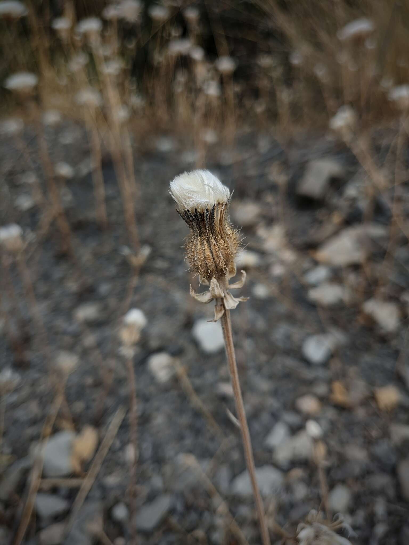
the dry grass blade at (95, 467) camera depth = 0.185 m.
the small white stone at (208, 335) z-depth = 0.231 m.
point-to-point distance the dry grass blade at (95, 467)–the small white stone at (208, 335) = 0.081 m.
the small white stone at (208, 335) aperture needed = 0.020 m.
